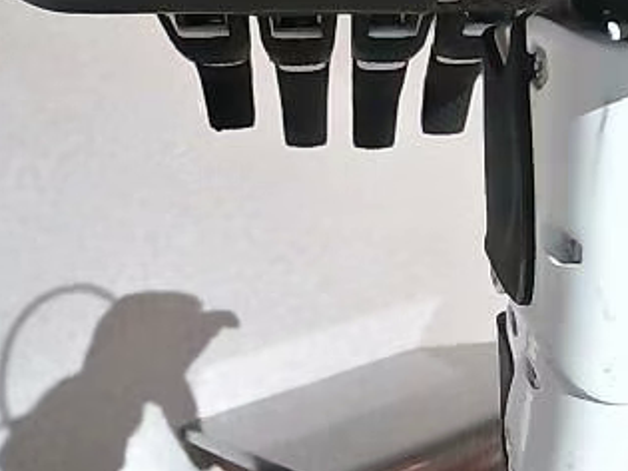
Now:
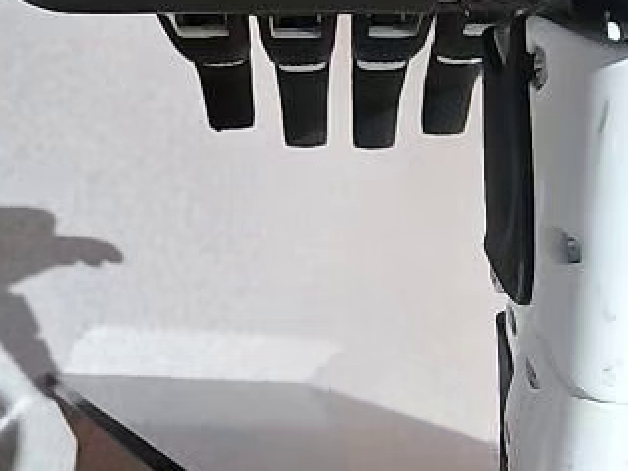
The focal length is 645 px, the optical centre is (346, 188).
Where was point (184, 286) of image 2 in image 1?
[269, 303]
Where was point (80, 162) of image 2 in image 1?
[132, 231]
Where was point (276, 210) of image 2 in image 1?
[326, 200]
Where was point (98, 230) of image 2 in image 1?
[172, 284]
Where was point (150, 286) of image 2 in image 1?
[239, 315]
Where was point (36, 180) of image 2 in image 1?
[100, 263]
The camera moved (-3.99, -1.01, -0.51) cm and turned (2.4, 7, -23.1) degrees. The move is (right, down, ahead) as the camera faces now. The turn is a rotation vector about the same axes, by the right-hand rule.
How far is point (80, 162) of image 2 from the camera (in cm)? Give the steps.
Same point in image 1: (132, 231)
Lens distortion: small
Corrected for the turn = (132, 231) rotated by (-2.4, -7, 23.1) degrees = (37, 152)
Shift in x = 37 - 80 = -43 px
Pixels from centre = 37 - 346 = -309 px
Depth = (focal length * move right - pixels from centre * move ahead) / shift = (645 * (-3.99) - (-309) * (-0.51)) / (-43) = (-2573.55 - 157.59) / (-43) = -2731.14 / (-43) = 63.5 cm
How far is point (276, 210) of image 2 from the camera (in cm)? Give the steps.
Same point in image 1: (326, 200)
Lens distortion: small
Corrected for the turn = (326, 200) rotated by (-2.4, -7, 23.1) degrees = (240, 202)
Shift in x = 240 - 276 = -36 px
Pixels from centre = 240 - 346 = -106 px
Depth = (focal length * move right - pixels from centre * move ahead) / shift = (645 * (-3.99) - (-106) * (-0.51)) / (-36) = (-2573.55 - 54.06) / (-36) = -2627.61 / (-36) = 73.0 cm
